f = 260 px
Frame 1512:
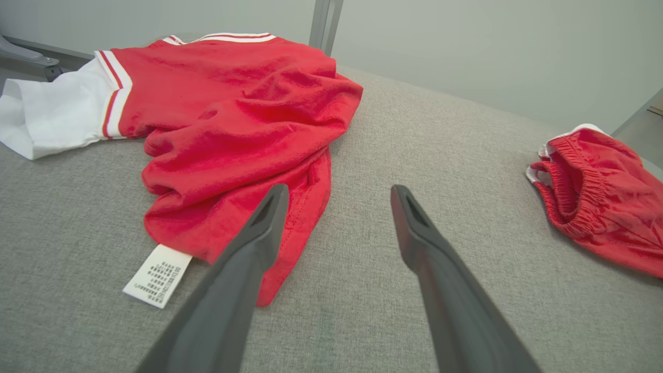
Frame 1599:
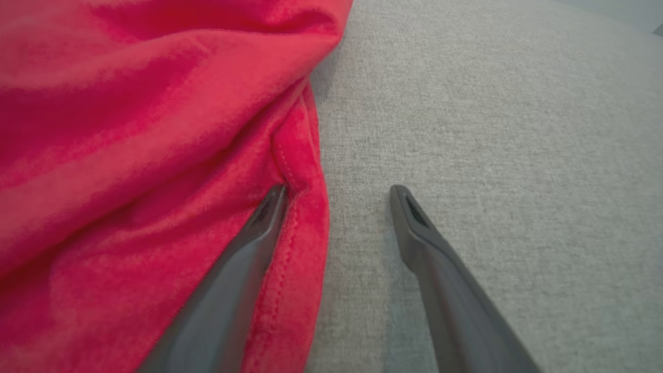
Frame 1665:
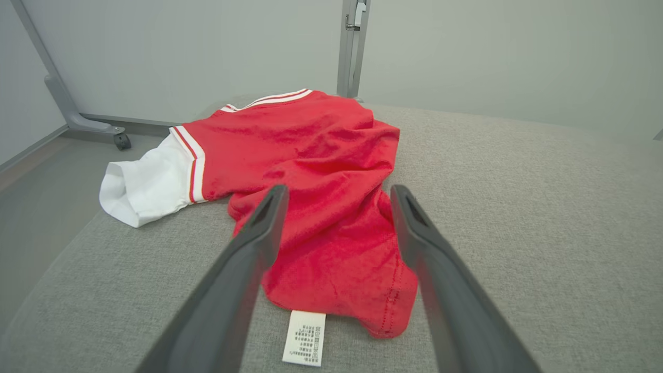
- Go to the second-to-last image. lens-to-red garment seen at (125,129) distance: 7.0 cm
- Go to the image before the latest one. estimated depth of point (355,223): 9.5 cm
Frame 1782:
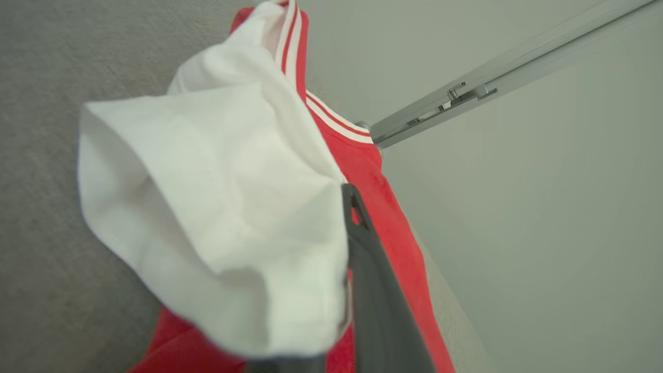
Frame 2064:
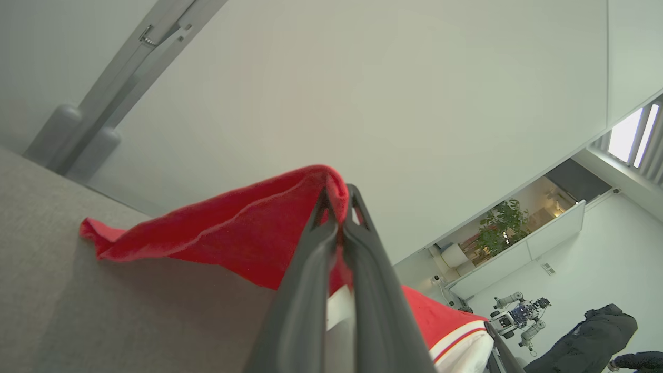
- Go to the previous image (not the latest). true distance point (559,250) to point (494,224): 13.4 cm
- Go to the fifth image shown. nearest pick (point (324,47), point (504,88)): Point (324,47)
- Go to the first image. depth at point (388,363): 15.4 cm
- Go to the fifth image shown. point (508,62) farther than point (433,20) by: 9.6 cm
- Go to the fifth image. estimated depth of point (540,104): 64.9 cm
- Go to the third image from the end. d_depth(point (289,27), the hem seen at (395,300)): 44.0 cm
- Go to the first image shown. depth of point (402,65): 66.8 cm
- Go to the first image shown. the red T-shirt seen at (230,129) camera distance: 17.8 cm
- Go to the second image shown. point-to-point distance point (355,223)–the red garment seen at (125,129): 7.8 cm
